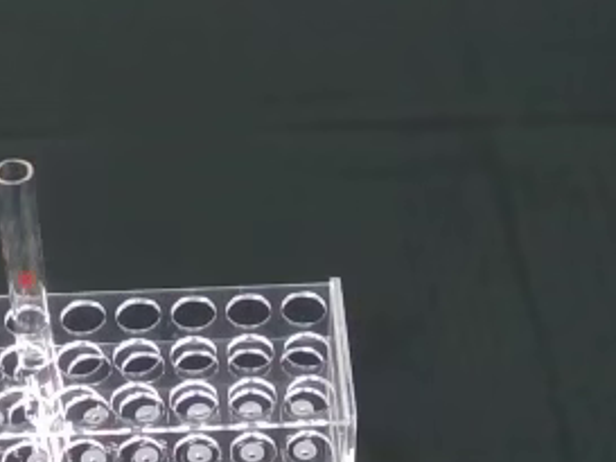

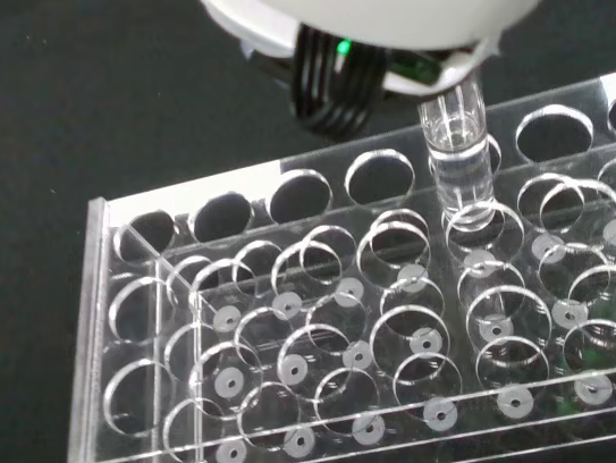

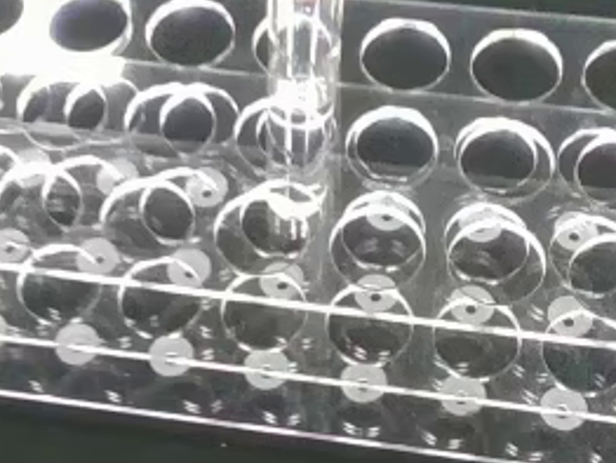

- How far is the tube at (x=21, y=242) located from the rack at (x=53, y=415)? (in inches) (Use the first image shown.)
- 3.0 inches
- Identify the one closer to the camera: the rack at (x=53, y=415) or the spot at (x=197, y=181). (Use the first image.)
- The rack at (x=53, y=415)
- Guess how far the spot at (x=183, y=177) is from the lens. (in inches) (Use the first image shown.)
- 30.5 inches
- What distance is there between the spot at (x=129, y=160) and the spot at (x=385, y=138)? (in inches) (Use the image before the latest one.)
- 6.3 inches
